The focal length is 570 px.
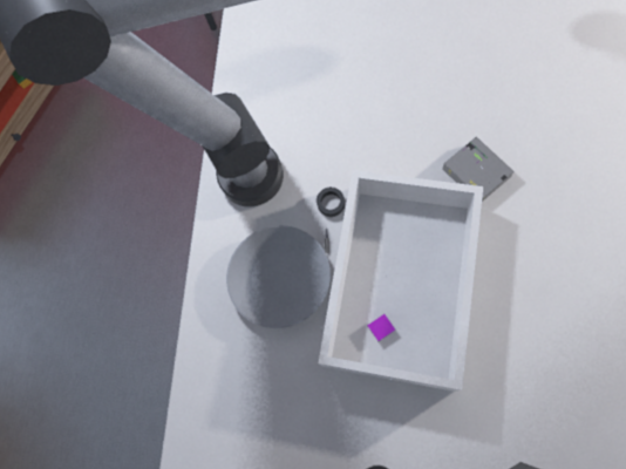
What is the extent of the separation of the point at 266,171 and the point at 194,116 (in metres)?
0.269

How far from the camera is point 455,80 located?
1005mm

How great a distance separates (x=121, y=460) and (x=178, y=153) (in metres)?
1.003

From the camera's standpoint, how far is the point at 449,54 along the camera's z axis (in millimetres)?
1021

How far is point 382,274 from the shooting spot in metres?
0.916

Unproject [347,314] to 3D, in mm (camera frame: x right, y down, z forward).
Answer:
(54, 126, 903)

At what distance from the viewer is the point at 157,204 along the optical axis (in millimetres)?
1940

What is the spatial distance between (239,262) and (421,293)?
29.6 centimetres

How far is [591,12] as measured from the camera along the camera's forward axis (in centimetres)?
101.5

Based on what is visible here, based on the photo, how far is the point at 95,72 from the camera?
550 mm

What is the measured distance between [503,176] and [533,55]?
252mm

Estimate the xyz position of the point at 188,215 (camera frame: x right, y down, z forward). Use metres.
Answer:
(-0.421, -0.065, 1.917)

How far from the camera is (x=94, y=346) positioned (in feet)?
5.974

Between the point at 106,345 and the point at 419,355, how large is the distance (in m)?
1.261

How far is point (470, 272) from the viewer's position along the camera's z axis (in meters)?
0.830

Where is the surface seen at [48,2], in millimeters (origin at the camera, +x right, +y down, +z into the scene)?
(-213, -187, 454)

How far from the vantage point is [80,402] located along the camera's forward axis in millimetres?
1774

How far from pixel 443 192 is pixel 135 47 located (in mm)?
510
